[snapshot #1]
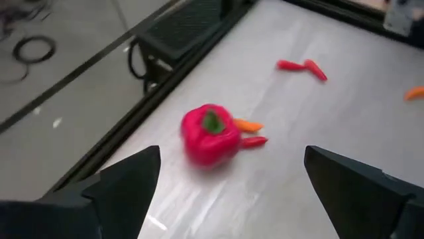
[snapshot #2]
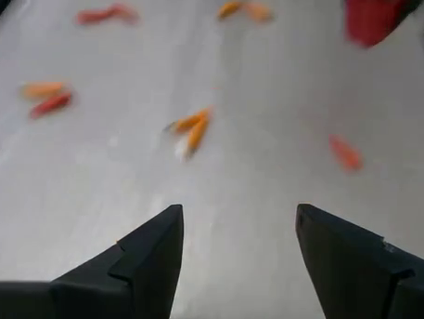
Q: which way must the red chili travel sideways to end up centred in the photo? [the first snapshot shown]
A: Left.
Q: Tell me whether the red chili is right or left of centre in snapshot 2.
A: Left.
